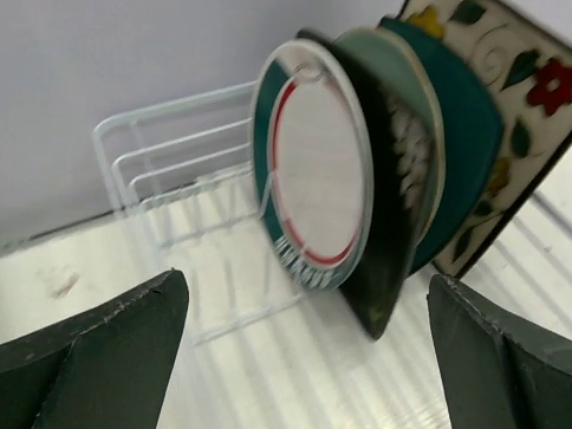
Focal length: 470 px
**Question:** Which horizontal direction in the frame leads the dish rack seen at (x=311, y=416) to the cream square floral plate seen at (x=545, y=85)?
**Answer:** right

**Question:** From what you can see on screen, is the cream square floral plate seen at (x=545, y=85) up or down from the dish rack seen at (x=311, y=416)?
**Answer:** up

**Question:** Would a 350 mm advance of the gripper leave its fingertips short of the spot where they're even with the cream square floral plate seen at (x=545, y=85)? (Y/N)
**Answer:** N

